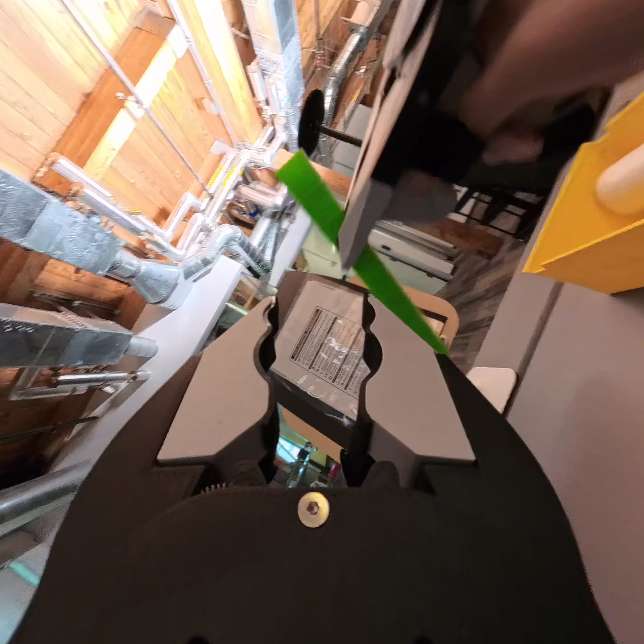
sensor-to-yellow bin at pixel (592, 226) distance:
0.37 m
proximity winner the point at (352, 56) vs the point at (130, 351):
the point at (130, 351)
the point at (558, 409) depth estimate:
0.34 m
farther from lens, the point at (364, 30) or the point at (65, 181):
the point at (364, 30)
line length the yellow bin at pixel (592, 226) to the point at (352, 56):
4.90 m
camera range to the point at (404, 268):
4.47 m
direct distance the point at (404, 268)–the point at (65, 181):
4.06 m
